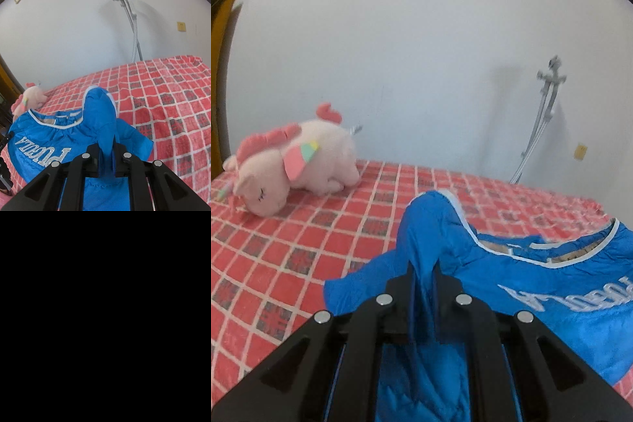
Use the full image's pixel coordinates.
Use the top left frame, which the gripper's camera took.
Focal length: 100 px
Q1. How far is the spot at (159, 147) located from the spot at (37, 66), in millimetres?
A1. ~1579 millimetres.

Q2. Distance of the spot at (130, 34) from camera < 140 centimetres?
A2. Yes.

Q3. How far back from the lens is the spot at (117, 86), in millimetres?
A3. ~403 millimetres.

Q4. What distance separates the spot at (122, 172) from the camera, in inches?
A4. ~2.4 inches.

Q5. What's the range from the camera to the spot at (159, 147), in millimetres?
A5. ~191 millimetres.

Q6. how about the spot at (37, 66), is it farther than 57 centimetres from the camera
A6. Yes.

